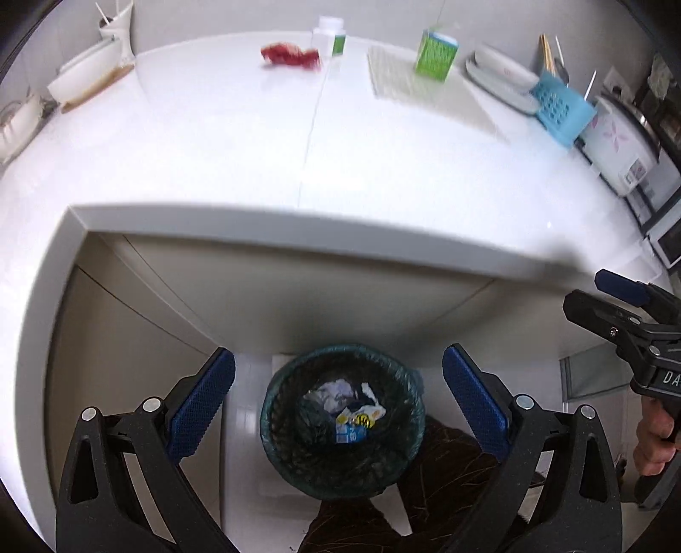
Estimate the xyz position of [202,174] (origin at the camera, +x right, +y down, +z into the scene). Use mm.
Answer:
(-90, -71, 149)

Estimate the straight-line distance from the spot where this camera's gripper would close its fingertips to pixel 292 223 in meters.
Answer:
0.077

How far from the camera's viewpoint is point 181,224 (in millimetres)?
153

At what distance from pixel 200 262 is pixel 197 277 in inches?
1.72

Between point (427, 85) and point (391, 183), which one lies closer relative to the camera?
point (391, 183)

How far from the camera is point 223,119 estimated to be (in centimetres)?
18.0

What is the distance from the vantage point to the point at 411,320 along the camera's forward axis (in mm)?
370

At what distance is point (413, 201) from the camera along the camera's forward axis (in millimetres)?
162

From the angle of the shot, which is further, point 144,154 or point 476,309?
point 476,309

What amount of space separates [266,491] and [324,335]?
2.202 ft

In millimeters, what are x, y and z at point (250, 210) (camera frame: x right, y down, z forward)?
(-51, -41, 144)

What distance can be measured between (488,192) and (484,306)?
182 millimetres

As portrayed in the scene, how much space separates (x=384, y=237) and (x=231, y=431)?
34.10 inches

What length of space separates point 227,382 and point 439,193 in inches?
6.89

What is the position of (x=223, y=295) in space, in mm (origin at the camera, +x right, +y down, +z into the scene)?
(-150, 21, 321)

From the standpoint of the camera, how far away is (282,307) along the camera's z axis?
1.138ft

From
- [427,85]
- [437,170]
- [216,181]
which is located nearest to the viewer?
[216,181]

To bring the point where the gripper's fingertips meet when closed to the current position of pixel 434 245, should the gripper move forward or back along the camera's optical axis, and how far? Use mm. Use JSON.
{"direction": "forward", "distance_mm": 34}

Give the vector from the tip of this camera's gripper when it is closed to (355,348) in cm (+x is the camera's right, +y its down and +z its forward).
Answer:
(3.1, 8.4, 31.2)

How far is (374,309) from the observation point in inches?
13.05

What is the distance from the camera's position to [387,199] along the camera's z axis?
0.159m

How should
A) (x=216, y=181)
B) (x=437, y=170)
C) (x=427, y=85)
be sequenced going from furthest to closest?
1. (x=427, y=85)
2. (x=437, y=170)
3. (x=216, y=181)

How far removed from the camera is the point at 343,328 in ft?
1.383

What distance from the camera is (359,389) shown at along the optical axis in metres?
0.538

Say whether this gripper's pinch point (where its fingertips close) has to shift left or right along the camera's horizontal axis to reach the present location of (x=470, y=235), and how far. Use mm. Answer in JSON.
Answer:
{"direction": "right", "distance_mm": 89}

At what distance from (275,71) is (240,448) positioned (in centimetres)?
97.5
